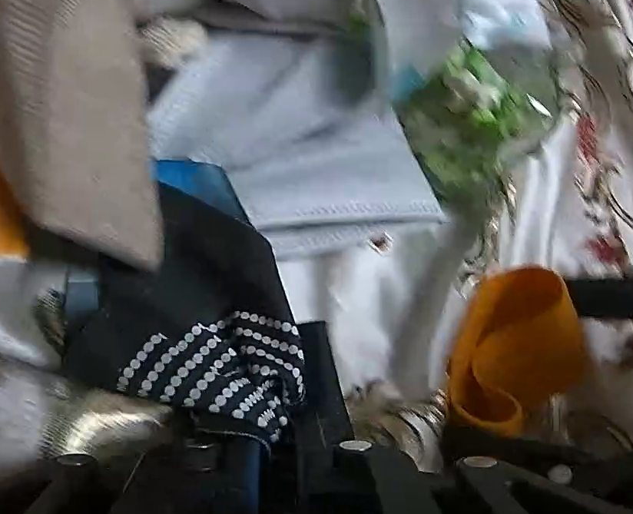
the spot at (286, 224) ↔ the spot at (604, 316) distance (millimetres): 147
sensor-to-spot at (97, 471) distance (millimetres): 90
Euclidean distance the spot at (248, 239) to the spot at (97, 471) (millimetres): 79
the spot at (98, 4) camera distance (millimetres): 144
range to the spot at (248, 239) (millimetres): 154
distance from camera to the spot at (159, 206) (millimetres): 153
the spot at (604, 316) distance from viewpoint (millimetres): 227
